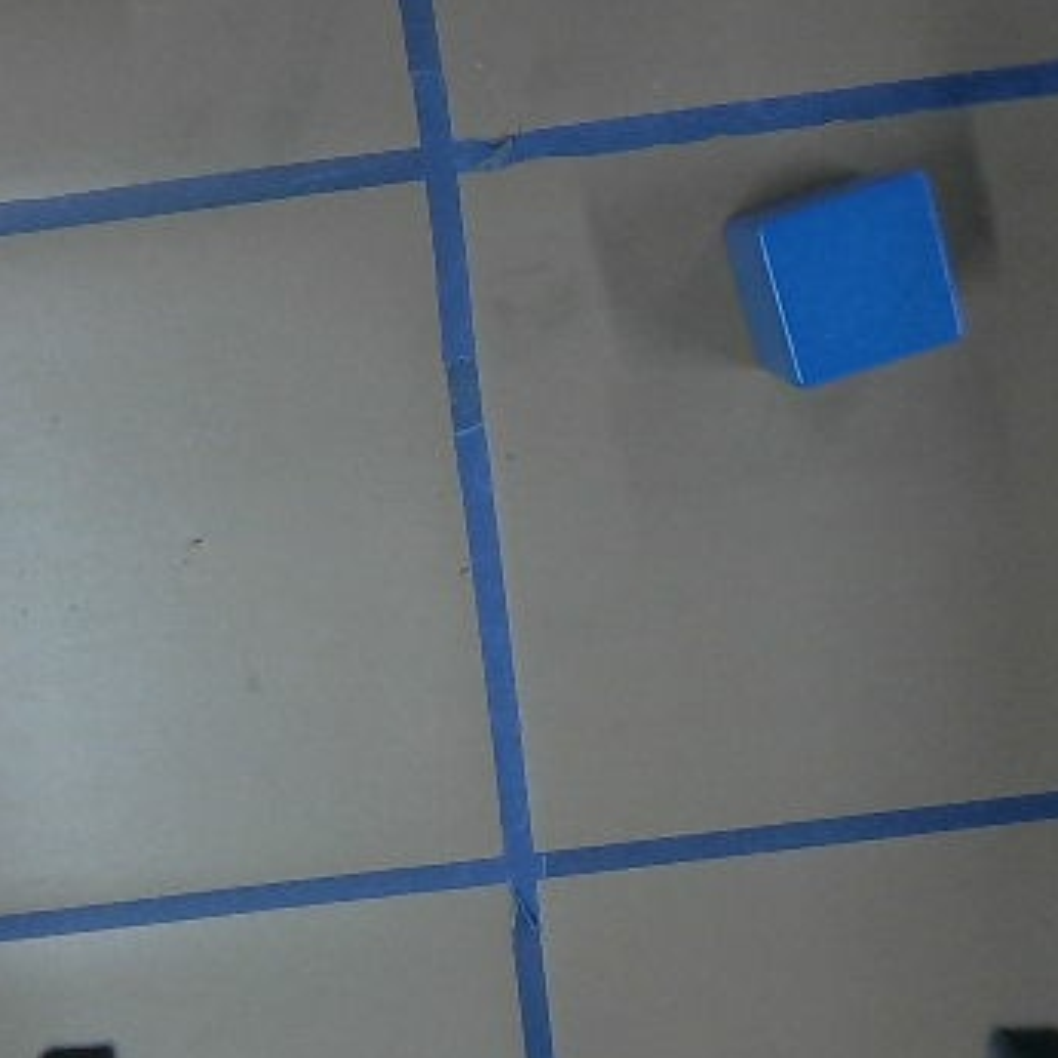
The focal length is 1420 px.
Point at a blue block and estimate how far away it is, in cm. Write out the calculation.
Location: (844, 271)
Opposite edges: (823, 196), (868, 365)
Span in the image = √((868 - 823)² + (365 - 196)²) = 175 px
Physical span ≈ 4.9 cm
Distance from the camera = focal length · physical span / span in the image = 1420 · 4.9 / 175 = 39.8 cm
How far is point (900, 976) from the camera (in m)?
0.507
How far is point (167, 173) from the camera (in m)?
0.439
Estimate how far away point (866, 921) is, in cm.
50.1
